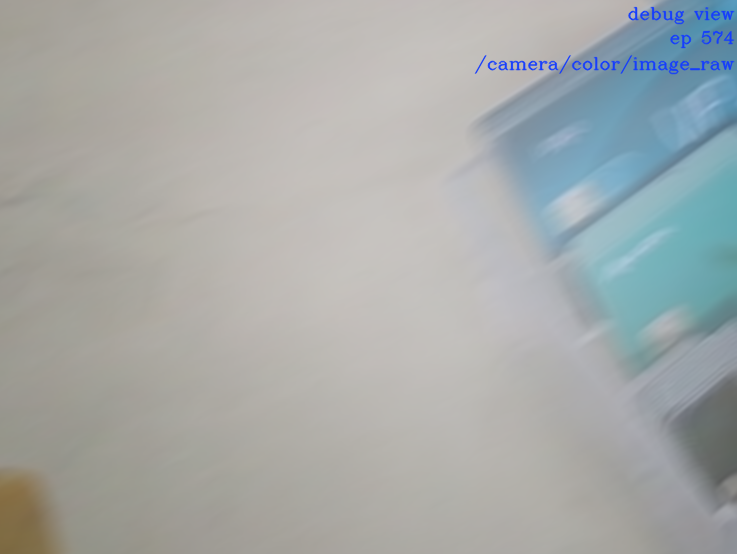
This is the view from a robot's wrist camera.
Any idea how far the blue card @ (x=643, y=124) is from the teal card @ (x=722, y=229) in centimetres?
3.3 cm

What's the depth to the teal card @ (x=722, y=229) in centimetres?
24.3 cm

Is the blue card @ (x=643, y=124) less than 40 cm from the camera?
Yep

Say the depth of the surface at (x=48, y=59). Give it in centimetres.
38.5 cm

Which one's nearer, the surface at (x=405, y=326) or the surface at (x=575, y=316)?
The surface at (x=575, y=316)

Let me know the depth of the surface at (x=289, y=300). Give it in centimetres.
31.7 cm

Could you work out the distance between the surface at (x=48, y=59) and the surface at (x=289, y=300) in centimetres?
14.3 cm

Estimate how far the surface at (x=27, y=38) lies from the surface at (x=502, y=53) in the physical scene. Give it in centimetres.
17.6 cm

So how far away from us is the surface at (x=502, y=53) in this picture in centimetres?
35.1 cm

